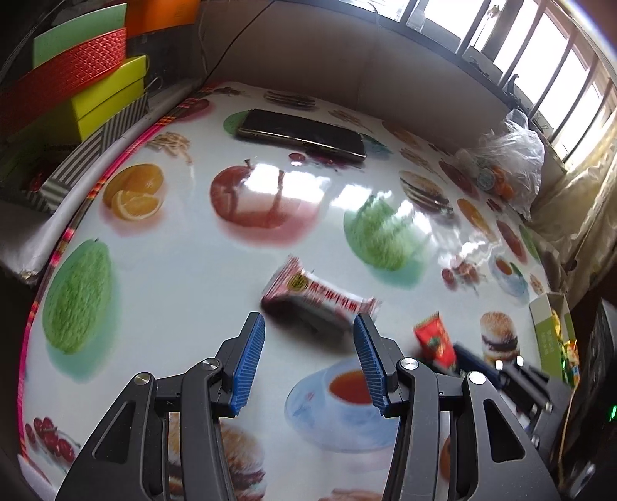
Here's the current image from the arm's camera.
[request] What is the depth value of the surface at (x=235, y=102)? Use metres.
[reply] 0.295 metres.
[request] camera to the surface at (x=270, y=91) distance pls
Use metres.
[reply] 0.353 metres.
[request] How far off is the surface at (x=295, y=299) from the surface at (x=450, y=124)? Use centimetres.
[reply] 53.3 centimetres.
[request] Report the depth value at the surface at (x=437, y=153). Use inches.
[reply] 15.7 inches.
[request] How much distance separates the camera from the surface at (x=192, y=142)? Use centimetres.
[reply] 22.0 centimetres.
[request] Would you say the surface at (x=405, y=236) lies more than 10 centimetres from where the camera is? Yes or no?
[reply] Yes.
